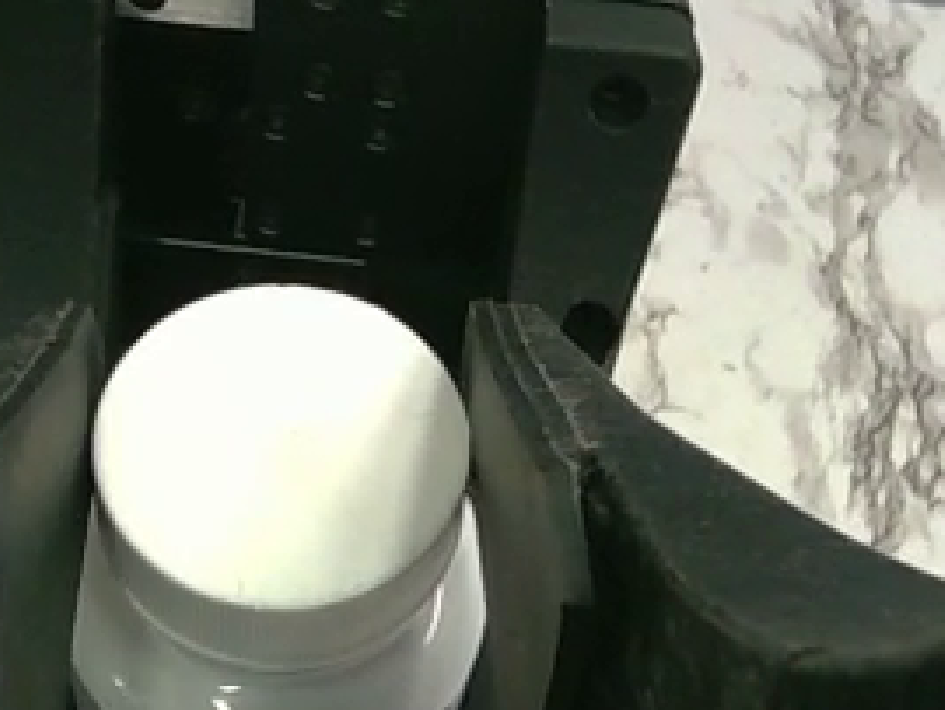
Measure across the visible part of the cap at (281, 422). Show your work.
True size ≈ 4.0 cm
Opposite edges: (281, 285), (281, 666)
Apparent size = 666 - 285 = 381 px
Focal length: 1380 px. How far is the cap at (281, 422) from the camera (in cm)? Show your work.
Depth = focal length · true size / apparent size = 1380 · 4.0 / 381 = 14.5 cm
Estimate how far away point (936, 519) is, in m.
0.562
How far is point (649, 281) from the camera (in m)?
0.627
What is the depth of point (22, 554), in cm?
10.6
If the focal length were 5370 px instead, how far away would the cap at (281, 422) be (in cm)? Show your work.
Depth = focal length · true size / apparent size = 5370 · 4.0 / 381 = 56.4 cm
